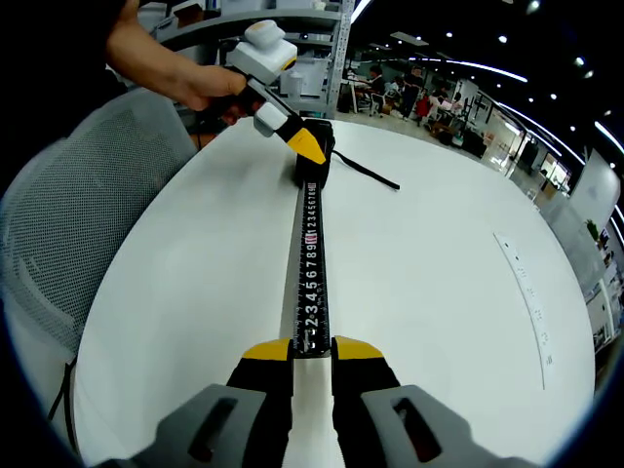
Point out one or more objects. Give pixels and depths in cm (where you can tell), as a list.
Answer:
- grey mesh chair (68, 224)
- blade (310, 268): 16.0 cm
- case (317, 174): 26.1 cm

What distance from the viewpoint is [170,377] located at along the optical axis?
0.106m

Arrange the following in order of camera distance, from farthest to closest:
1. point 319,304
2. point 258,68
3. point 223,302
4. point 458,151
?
point 458,151
point 258,68
point 223,302
point 319,304

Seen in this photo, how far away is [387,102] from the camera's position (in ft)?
13.132

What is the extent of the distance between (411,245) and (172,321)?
27.5 centimetres

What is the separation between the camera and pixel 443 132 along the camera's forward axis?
3.575 m

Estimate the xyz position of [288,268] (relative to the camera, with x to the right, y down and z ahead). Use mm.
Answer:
(-28, 27, 196)

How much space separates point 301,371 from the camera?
0.133 metres

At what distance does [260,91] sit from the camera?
7.78 inches

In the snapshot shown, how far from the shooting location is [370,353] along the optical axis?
83 mm

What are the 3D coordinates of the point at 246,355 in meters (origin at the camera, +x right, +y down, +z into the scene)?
(-0.032, 0.052, 0.079)

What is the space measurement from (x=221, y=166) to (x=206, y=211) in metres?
0.122

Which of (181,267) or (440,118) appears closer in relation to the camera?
(181,267)

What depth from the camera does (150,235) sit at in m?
0.197

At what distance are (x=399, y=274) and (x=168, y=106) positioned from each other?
48.3 cm

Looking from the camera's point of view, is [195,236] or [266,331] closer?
[266,331]

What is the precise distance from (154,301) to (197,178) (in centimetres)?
21.2

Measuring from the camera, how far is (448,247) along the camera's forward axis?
245 millimetres
